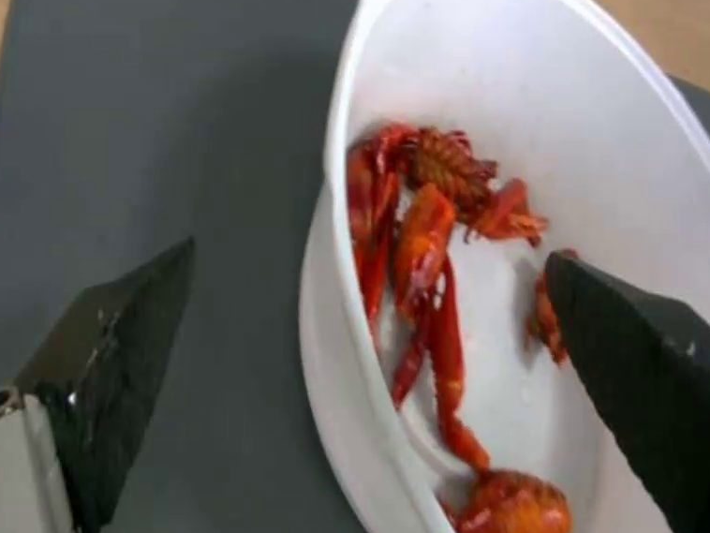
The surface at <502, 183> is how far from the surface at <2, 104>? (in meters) 0.261
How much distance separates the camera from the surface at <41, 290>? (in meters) 0.180
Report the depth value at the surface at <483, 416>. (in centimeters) 23.7
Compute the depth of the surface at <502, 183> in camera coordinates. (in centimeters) 27.9
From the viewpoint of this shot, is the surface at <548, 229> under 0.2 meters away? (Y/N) N
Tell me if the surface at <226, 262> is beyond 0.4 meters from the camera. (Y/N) N
